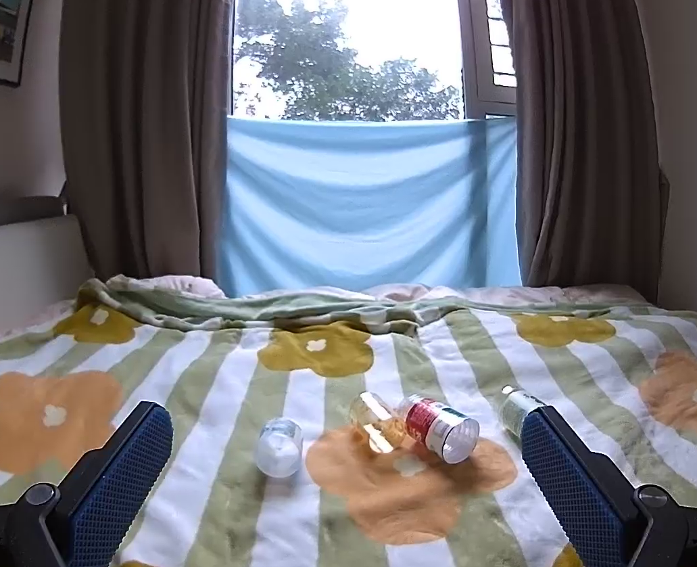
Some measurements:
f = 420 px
From where this photo was taken, how far away is the amber cup near (374, 421)? No need to be exact.
56 centimeters.
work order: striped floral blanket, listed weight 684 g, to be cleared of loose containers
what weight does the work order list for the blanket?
684 g
How much distance lies between the flowered blanket near (228, 523) and pixel (181, 375), point to point? No need to be exact.
40 centimeters.
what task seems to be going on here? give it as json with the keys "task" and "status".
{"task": "probably picking up or tidying the small containers on the bed", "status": "gripper open, nothing clearly held"}
What's the range from the camera to the flowered blanket near (228, 523)? No need to be exact.
41 centimeters.
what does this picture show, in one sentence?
it shows a gripper's two fingers in front of a bed with several small containers scattered on a patterned blanket, with a window behind.
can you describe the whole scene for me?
a gripper with two dark blue textured fingers is held over a bed covered by a striped, flowery blanket. a few small cup or bottle-like containers are lying on it, including a clear one, an amber one and one with a red label. behind the bed there's a window with brown curtains and a light blue cloth hung across its lower part.
